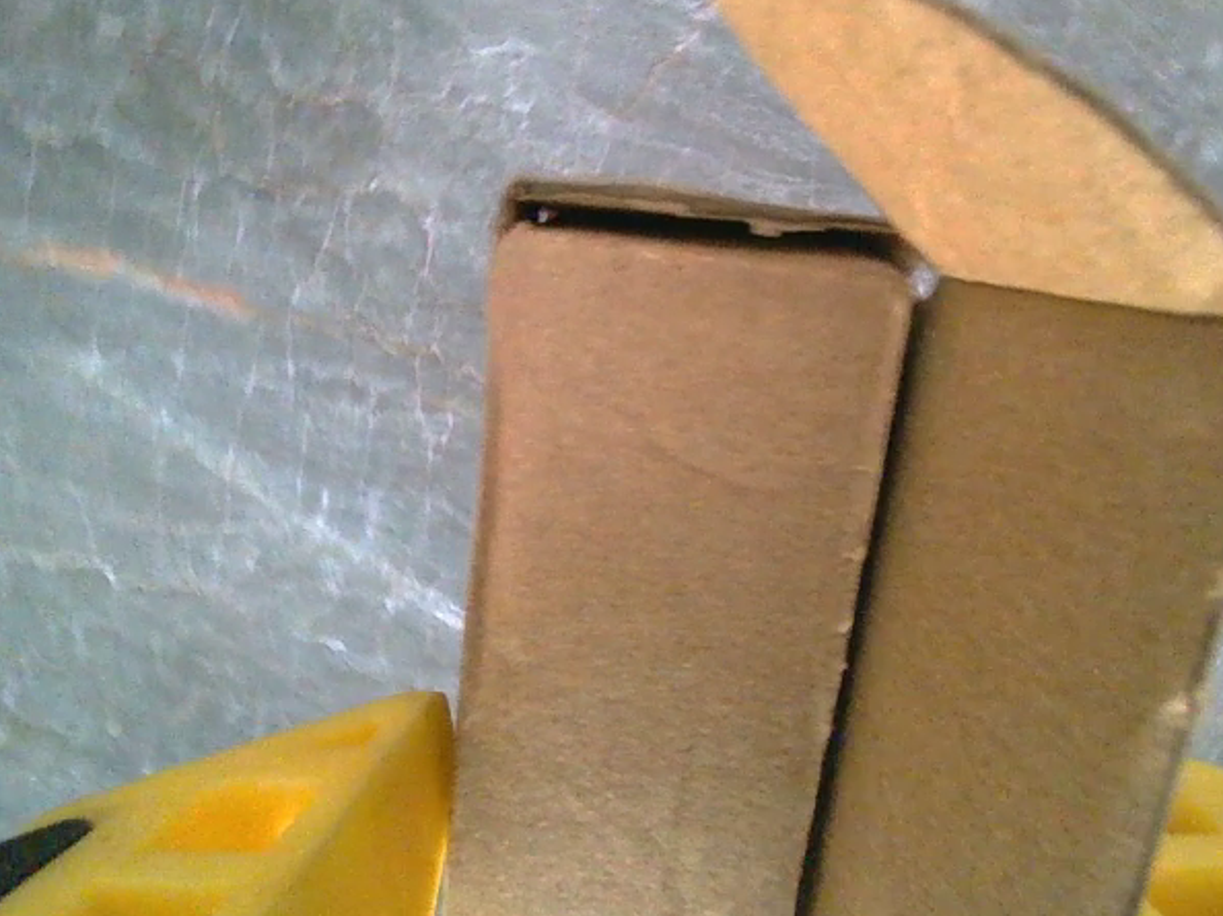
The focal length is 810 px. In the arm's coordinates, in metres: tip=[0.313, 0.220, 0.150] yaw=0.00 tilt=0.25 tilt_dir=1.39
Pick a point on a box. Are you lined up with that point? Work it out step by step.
Box: at (678, 573)
Spot straight below the gripper: (668, 724)
Error right in the image ~ 0.000 m
Error up in the image ~ 0.024 m
Image right, in the arm's axes = (cos(yaw), sin(yaw)) = (cos(0.00), sin(0.00)) = (1.000, 0.000)
Image up, in the arm's axes = (-sin(yaw), cos(yaw)) = (0.000, 1.000)
Move = error right * image right + error up * image up = 0.000 * (1.000, 0.000) + 0.024 * (0.000, 1.000) = (0.000, 0.024) m
New position = tip + move = (0.313, 0.220) + (0.000, 0.024) = (0.313, 0.244) m
Distance to move = sqrt(0.000**2 + 0.024**2) = 0.024 m
Lined up (within 0.02 m)? 0.024 >= 0.02, so no
